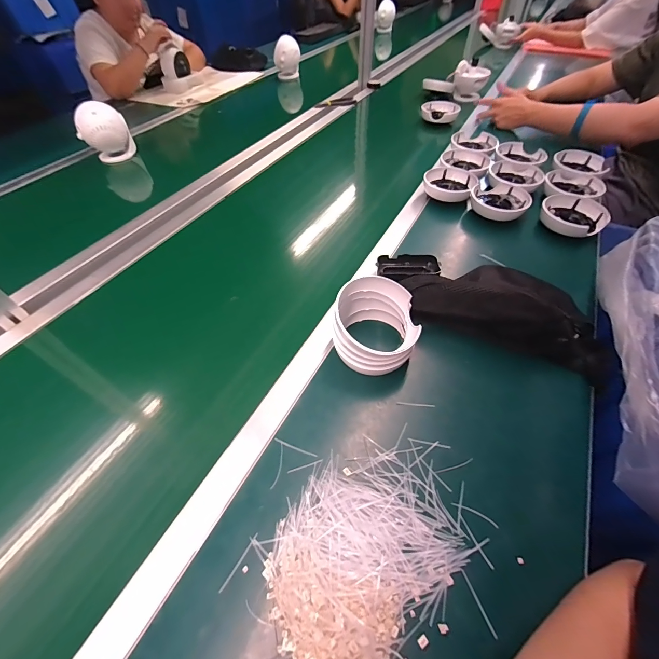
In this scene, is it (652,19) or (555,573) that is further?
(652,19)

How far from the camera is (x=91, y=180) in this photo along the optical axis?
3.035 feet

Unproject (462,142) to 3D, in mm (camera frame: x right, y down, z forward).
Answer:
(371, -521, 864)

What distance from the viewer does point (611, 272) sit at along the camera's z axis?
0.442 metres

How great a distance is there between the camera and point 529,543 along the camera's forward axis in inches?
12.74

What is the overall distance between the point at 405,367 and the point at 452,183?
0.529 meters

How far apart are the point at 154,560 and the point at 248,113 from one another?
1.806m

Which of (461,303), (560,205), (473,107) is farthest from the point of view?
(473,107)

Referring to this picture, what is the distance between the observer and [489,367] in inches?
18.22

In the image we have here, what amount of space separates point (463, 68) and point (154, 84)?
126.1 centimetres

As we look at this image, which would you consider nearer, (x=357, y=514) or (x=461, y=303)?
(x=357, y=514)

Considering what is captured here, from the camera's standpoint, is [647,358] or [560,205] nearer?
[647,358]

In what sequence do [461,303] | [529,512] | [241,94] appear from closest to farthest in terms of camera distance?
1. [529,512]
2. [461,303]
3. [241,94]

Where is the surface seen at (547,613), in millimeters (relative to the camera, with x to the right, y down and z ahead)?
(200, 260, 284)

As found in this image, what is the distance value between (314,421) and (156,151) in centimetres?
175.4

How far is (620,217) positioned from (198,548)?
4.850ft

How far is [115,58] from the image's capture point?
1.282 metres

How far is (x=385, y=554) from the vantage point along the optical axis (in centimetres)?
31.0

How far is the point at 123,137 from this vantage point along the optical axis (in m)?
0.889

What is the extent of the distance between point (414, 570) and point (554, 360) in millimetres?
350

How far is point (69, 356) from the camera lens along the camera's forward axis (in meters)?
0.636

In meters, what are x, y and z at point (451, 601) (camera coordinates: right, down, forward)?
(0.115, 0.257, 0.294)

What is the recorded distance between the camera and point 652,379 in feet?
0.994
